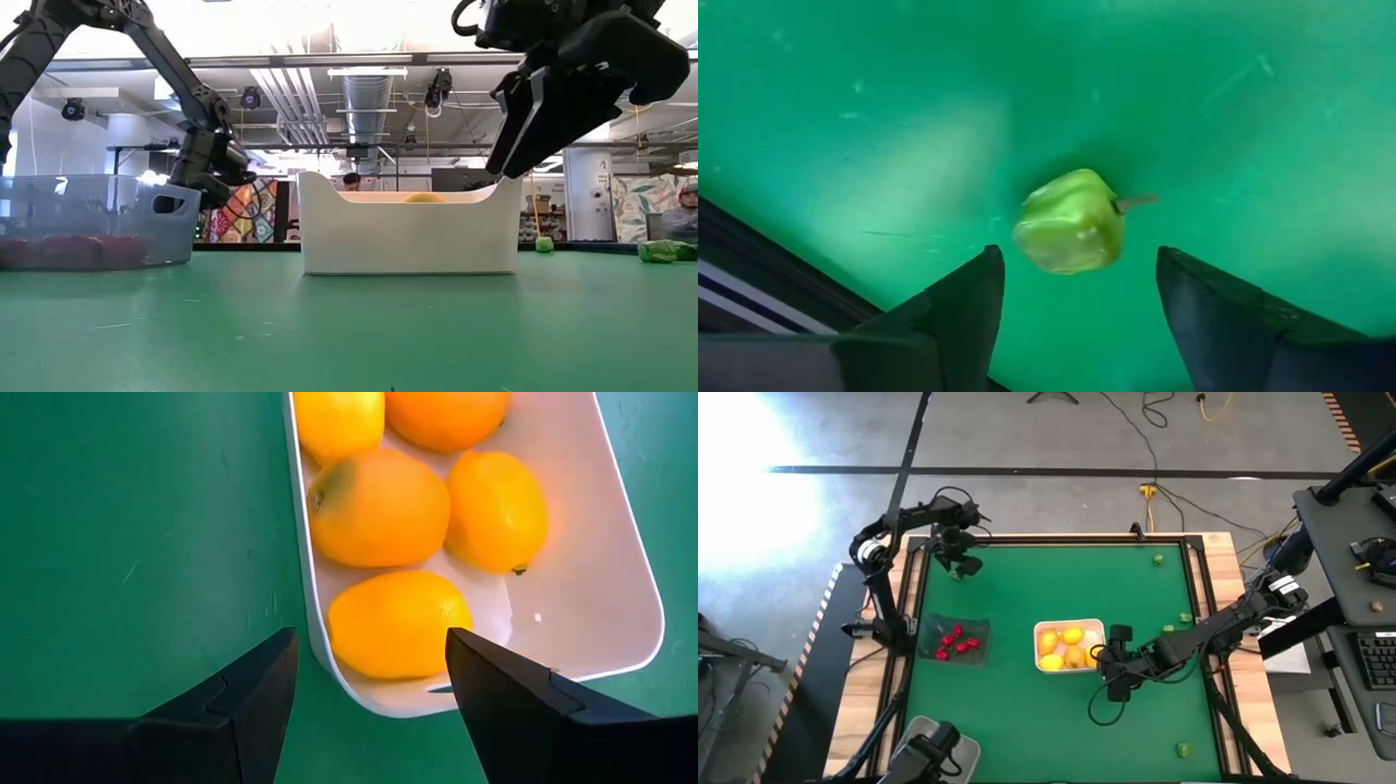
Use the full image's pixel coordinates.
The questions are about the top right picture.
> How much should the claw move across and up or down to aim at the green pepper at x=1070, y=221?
Left: 4 millimeters; up: 14 millimeters.
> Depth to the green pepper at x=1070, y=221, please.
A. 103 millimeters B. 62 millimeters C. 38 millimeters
A. 103 millimeters
